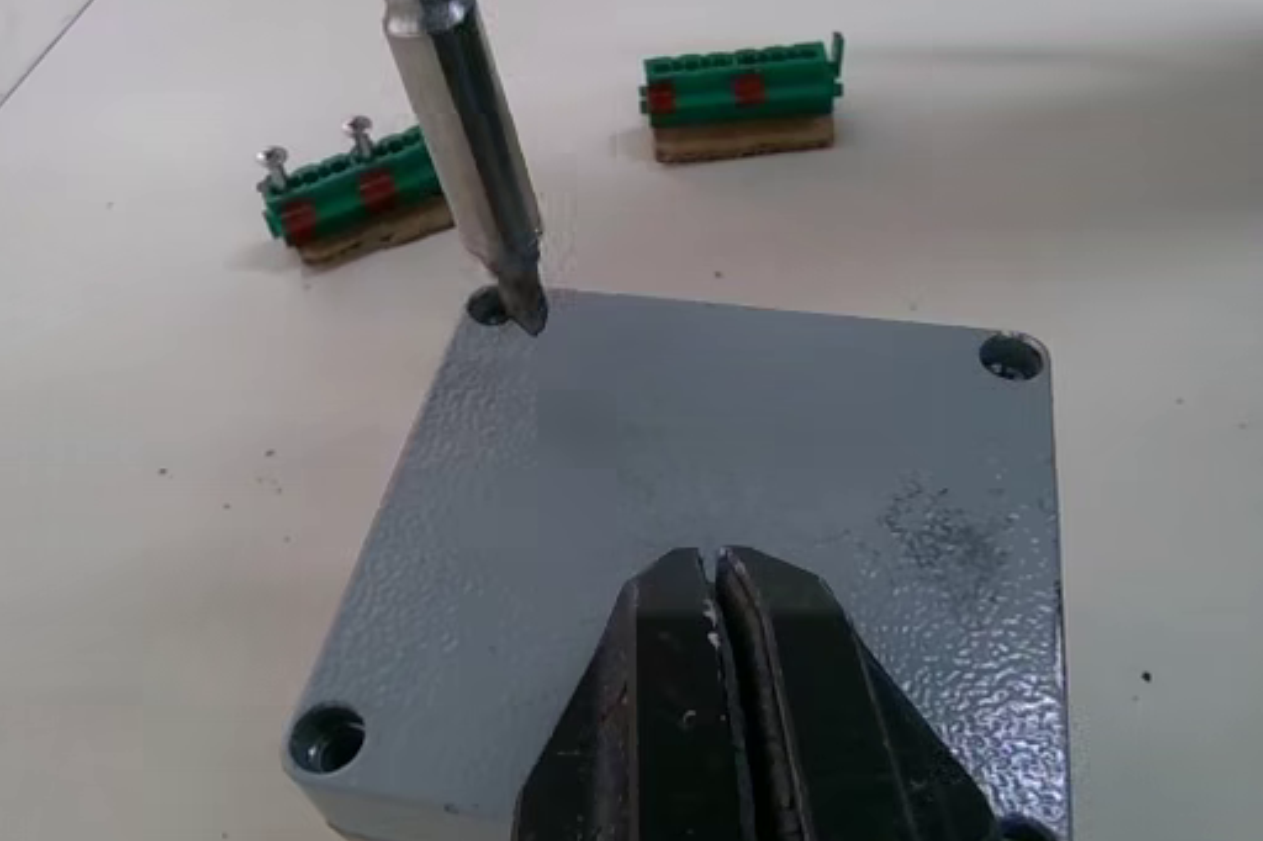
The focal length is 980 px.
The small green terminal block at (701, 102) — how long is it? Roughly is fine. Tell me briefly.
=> It's about 5 cm long.
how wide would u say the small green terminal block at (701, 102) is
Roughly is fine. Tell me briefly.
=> Something like 2 cm.
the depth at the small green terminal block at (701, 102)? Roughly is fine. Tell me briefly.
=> Roughly 22 cm from the viewpoint.
